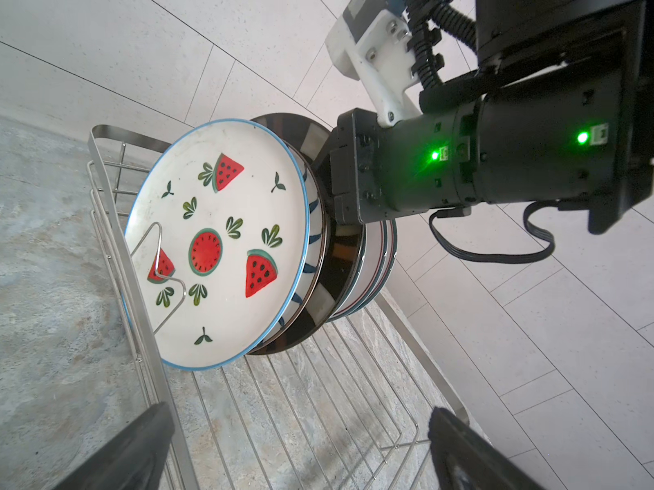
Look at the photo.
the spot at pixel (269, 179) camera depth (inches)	9.1
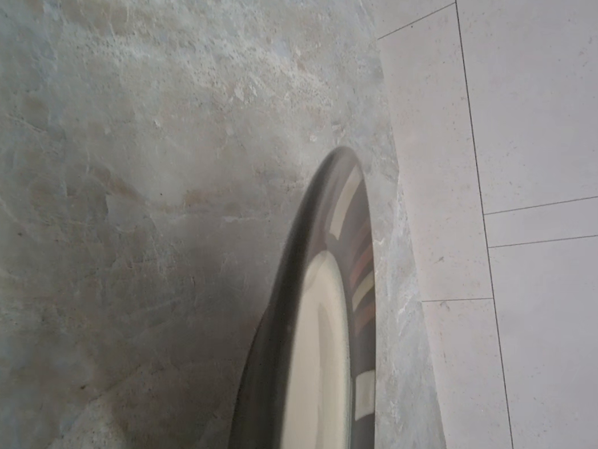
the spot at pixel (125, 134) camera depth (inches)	6.1
